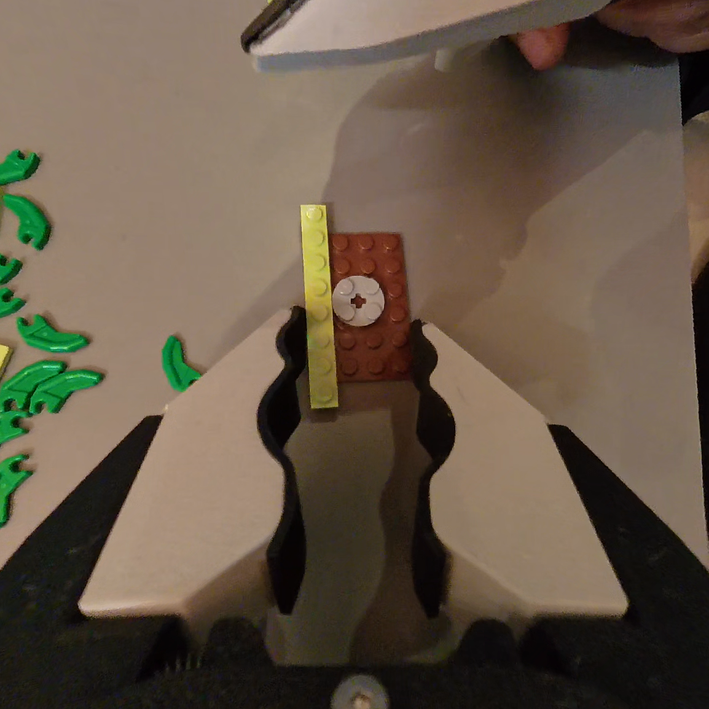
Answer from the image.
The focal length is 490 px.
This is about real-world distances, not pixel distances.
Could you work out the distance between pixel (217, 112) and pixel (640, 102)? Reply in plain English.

The direct distance between pixel (217, 112) and pixel (640, 102) works out to 16.0 centimetres.

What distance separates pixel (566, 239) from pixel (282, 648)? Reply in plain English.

As the crow flies, pixel (566, 239) to pixel (282, 648) is 15.7 centimetres.

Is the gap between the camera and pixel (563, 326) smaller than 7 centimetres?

no

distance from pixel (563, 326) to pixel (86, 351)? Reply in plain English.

Straight-line distance, pixel (563, 326) to pixel (86, 351): 14.9 centimetres.

